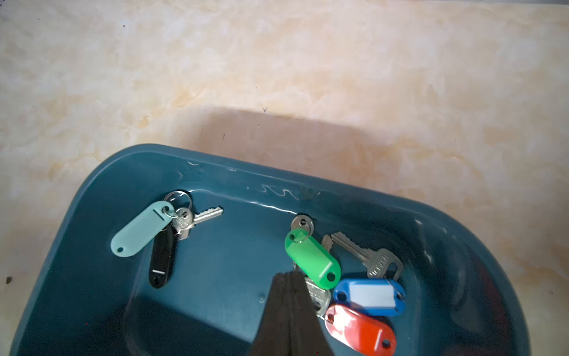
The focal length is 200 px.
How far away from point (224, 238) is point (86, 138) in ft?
0.659

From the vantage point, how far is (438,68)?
0.579 ft

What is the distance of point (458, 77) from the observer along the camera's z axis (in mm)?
172

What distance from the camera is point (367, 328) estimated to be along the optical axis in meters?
0.136

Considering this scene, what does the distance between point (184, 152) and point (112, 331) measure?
15.1cm

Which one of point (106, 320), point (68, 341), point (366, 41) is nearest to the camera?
point (68, 341)

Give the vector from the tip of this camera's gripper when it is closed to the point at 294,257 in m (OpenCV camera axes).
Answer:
(0.006, 0.007, 0.057)

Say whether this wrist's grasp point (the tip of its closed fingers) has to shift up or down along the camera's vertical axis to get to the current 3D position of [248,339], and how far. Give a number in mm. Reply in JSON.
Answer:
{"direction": "down", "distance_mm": 66}

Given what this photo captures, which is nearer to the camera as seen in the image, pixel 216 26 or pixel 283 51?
pixel 283 51

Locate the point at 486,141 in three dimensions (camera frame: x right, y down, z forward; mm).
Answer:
(159, -25, 157)

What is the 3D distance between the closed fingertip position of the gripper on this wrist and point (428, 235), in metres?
0.077

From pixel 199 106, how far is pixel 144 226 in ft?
0.389

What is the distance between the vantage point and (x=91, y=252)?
0.137 m

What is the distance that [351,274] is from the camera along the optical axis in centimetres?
15.0

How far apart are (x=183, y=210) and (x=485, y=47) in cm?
29.7

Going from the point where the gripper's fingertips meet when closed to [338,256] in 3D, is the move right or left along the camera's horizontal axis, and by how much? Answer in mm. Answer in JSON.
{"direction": "right", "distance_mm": 40}

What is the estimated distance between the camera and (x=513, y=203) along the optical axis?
14.5cm

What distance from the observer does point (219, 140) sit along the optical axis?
0.644ft

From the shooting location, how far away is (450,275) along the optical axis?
0.106 m

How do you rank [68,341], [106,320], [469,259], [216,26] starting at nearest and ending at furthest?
1. [469,259]
2. [68,341]
3. [106,320]
4. [216,26]

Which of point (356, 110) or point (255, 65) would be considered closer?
point (356, 110)

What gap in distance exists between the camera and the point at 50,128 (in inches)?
9.28

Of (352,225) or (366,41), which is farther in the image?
(366,41)

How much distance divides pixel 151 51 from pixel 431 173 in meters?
0.319

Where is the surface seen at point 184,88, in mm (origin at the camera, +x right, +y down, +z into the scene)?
(-111, -89, 217)

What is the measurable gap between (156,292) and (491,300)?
0.222 m

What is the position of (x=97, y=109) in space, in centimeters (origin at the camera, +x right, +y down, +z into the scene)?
(-22.0, -7.1, 23.1)
